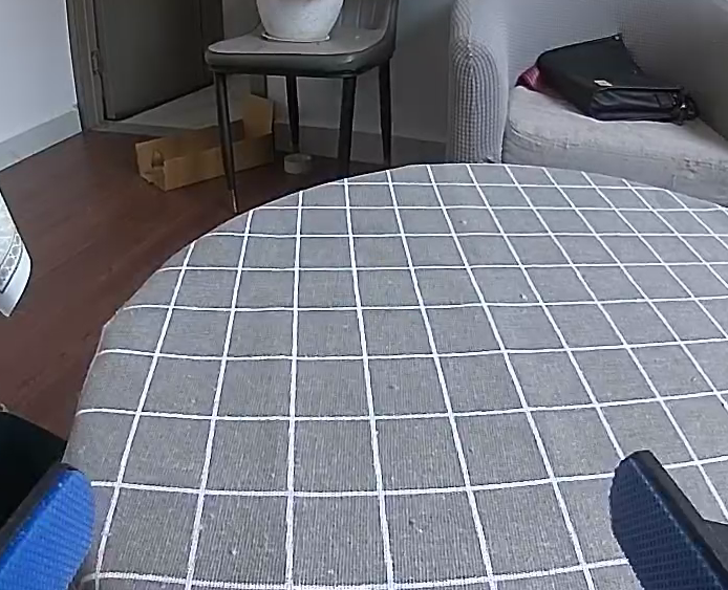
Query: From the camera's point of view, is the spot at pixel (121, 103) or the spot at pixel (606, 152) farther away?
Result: the spot at pixel (121, 103)
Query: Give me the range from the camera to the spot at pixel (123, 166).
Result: 6.5 feet
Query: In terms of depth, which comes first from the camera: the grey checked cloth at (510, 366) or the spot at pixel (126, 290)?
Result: the grey checked cloth at (510, 366)
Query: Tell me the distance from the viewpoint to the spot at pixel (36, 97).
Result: 6.9 feet
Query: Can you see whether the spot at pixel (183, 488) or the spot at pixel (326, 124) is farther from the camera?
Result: the spot at pixel (326, 124)
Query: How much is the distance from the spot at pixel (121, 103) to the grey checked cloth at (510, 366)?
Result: 8.4 feet
